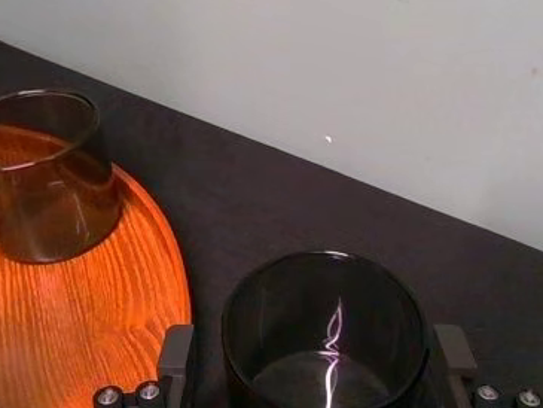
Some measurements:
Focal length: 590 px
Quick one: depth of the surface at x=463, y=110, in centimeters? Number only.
29.1
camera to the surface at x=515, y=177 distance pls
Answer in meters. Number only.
0.294
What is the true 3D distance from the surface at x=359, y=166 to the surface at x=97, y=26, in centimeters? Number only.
22.5
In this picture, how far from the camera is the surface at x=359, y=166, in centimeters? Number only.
35.1
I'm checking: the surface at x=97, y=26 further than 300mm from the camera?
yes
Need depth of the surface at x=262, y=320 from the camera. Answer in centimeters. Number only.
23.0
